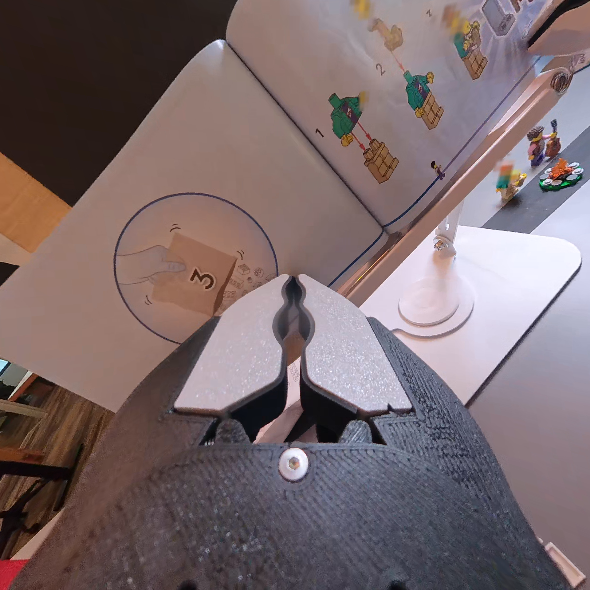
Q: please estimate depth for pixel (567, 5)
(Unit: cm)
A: Close to 12.1 cm.
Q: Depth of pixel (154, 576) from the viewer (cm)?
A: I'd estimate 3.7 cm.
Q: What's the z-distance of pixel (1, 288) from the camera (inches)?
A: Depth: 4.5 in.
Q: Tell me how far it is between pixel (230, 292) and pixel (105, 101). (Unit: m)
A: Looks like 0.099 m.
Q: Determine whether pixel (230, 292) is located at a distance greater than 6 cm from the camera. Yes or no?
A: yes
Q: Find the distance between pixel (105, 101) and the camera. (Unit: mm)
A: It's 108 mm away.
